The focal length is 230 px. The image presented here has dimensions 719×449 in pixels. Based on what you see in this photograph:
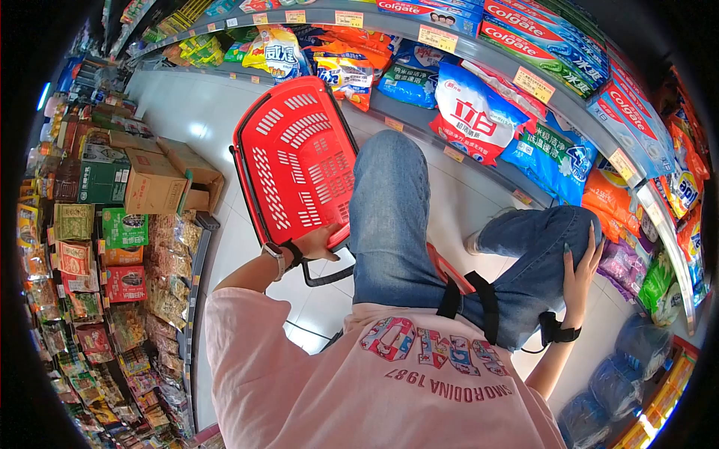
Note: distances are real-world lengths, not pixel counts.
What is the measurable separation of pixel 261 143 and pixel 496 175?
2.381 ft

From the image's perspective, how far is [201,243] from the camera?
0.862 meters

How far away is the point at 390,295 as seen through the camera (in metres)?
0.387

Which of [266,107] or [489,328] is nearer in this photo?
[489,328]

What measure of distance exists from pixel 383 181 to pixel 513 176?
0.479 metres

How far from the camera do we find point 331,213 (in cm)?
80.5

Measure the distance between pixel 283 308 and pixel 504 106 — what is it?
0.582 meters

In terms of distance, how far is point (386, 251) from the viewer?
372mm

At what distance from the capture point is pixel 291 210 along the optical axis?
65.8cm

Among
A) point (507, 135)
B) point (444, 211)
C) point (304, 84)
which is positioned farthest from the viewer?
point (444, 211)

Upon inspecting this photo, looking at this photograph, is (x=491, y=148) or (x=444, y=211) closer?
(x=491, y=148)

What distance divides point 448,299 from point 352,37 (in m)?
0.750

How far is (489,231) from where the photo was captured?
604 mm

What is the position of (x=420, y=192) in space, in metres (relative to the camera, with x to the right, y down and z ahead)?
(0.088, -0.065, 0.384)

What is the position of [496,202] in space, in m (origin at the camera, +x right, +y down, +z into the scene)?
(0.432, -0.095, 0.693)

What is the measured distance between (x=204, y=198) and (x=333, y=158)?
2.370 ft

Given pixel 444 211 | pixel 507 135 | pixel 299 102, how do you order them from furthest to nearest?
pixel 444 211 > pixel 299 102 > pixel 507 135

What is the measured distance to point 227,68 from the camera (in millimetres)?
820

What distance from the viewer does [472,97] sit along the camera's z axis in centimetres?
44.4

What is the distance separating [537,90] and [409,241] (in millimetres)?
344

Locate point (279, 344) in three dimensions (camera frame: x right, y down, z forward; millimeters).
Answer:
(-121, 153, 266)

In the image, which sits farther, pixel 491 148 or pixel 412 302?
pixel 491 148

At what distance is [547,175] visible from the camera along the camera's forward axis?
1.543 feet
